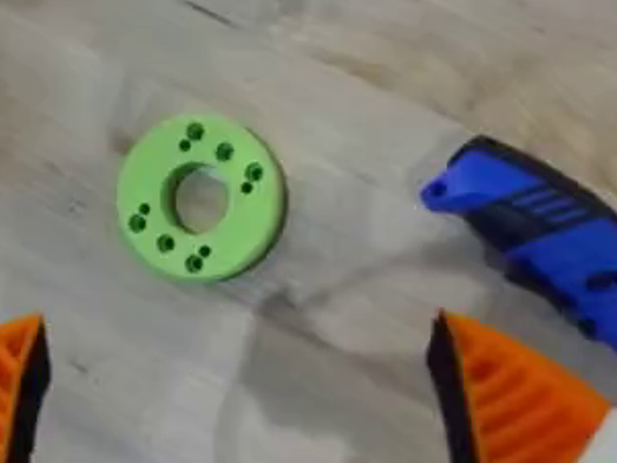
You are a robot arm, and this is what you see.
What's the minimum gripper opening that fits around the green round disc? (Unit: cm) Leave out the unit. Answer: 8.9
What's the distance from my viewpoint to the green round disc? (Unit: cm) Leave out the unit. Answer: 39.3
